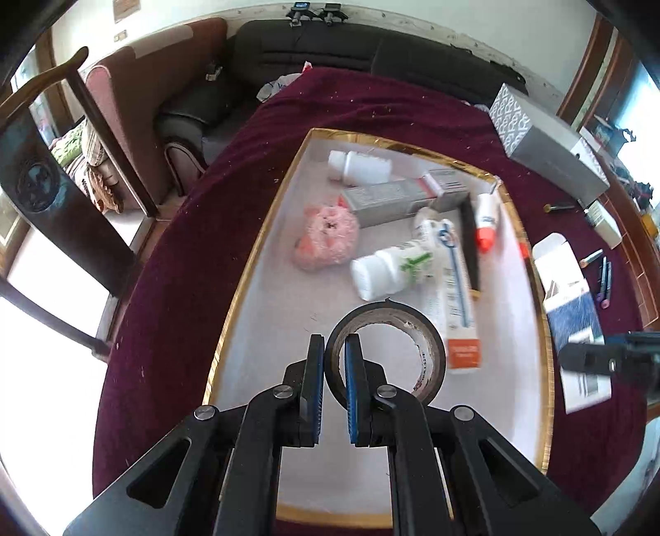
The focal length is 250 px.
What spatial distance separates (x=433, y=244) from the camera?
197 millimetres

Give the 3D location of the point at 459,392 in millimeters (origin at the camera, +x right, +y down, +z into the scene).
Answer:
(95, 84, 157)

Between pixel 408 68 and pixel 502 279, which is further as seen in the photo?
pixel 408 68

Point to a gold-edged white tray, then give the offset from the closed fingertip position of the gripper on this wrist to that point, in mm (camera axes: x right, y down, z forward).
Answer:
(247, 281), offset (-49, -33, 12)

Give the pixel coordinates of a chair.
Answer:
(100, 132)

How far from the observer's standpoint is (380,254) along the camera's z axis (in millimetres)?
172

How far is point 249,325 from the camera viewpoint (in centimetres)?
15.6

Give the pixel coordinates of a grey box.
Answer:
[545,145]

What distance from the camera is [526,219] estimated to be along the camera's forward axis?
0.884ft

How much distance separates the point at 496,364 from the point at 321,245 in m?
0.171

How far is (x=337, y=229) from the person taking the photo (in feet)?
0.578

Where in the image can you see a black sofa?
[372,49]

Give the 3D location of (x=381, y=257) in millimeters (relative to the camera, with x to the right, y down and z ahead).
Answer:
(34, -15, 171)

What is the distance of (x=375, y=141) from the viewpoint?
9.31 inches

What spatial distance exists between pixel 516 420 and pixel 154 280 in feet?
1.041

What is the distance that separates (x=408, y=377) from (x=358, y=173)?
17.8cm

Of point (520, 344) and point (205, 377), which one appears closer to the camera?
point (205, 377)

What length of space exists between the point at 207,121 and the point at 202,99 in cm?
15.7

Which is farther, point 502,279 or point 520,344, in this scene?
point 502,279

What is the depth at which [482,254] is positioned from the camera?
22.2 cm

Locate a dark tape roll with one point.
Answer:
[416, 342]

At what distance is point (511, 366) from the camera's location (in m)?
0.169
